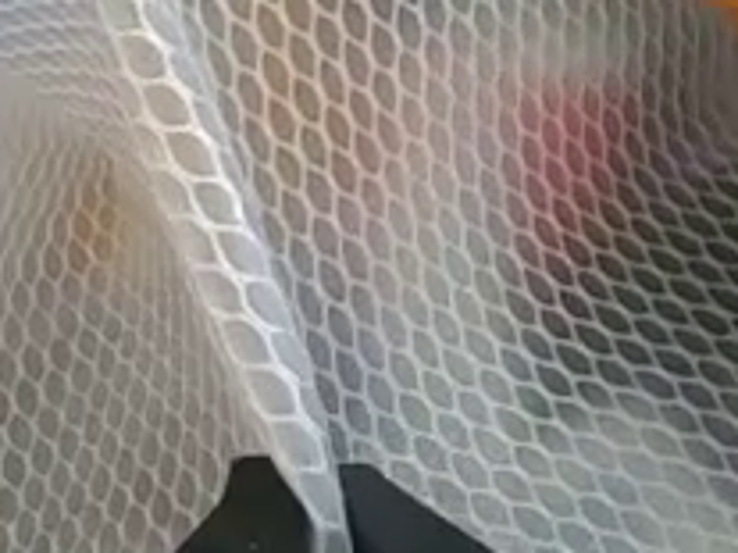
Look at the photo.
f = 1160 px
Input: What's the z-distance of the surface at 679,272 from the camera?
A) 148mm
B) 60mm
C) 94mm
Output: A
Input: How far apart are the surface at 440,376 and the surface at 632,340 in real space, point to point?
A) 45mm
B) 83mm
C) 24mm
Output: C
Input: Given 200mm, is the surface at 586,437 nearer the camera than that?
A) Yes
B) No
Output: A
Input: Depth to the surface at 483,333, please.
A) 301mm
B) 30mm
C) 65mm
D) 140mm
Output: D
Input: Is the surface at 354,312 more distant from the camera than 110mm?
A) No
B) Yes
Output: B
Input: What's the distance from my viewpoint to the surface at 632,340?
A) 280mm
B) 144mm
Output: B
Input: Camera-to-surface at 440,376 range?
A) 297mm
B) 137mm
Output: B
